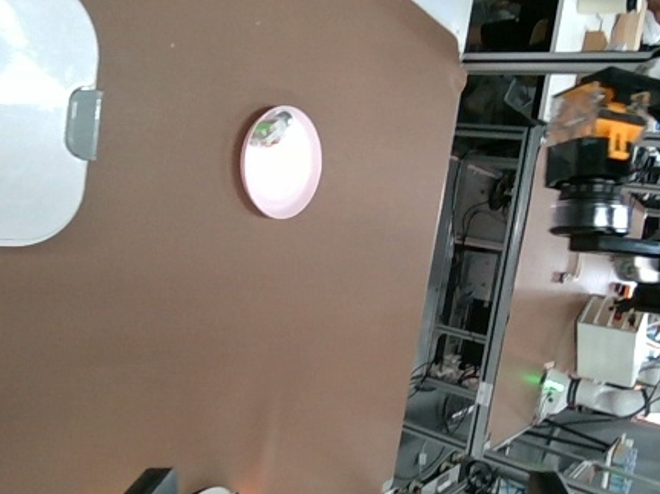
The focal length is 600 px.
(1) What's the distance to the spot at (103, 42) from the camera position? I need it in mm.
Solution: Around 747 millimetres
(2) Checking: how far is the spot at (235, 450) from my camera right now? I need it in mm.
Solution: Around 1023 millimetres
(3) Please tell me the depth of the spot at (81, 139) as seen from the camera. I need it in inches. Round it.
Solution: Around 23 inches
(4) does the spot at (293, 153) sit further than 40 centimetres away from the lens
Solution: Yes
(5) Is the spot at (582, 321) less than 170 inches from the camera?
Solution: Yes
